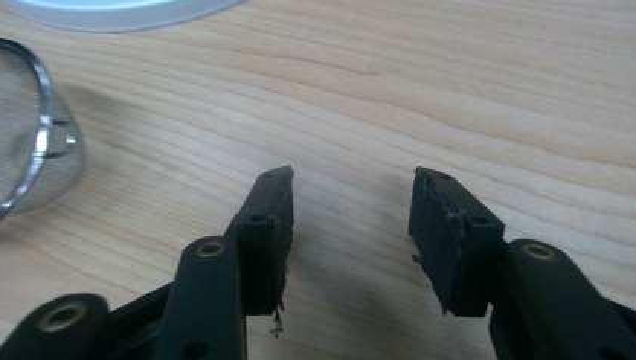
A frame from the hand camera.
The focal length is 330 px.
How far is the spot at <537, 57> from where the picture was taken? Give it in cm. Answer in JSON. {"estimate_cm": 15.6}
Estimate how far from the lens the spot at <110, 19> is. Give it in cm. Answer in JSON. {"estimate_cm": 16.6}
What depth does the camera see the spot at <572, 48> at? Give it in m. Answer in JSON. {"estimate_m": 0.158}
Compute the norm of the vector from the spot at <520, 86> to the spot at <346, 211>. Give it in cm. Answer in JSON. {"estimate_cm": 10.0}
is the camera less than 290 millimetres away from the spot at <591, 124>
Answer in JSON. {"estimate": true}
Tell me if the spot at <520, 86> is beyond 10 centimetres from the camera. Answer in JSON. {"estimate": true}
